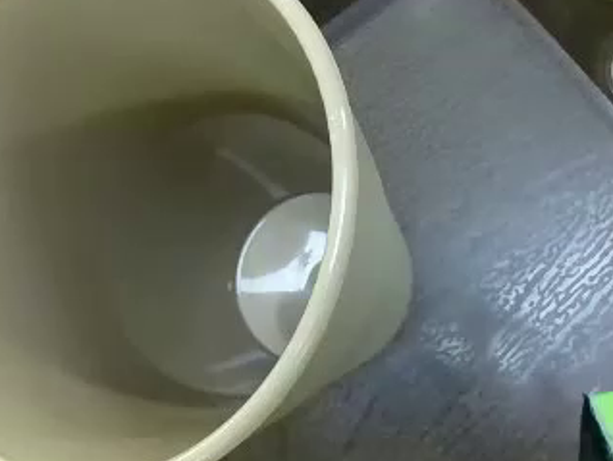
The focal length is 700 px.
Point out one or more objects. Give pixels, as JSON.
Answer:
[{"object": "brown cup", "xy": [110, 218]}]

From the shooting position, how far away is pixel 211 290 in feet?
0.751

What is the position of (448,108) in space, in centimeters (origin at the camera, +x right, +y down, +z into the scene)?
(5.1, -4.4, 24.8)

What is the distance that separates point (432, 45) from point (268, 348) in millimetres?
125

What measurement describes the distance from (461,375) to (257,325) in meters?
0.073

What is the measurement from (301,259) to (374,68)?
77 mm

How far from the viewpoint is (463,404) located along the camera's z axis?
0.236 metres

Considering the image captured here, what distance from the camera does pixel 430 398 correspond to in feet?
0.781

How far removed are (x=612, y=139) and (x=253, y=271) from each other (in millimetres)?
138

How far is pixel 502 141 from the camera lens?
0.244m

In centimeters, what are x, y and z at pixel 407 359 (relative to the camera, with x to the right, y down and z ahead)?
(3.5, 4.5, 24.0)

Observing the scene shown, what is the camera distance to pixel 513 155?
243 millimetres

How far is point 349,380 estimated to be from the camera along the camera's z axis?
242 millimetres

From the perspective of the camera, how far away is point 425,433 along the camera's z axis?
237mm

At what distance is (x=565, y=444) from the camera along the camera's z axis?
22.9 cm
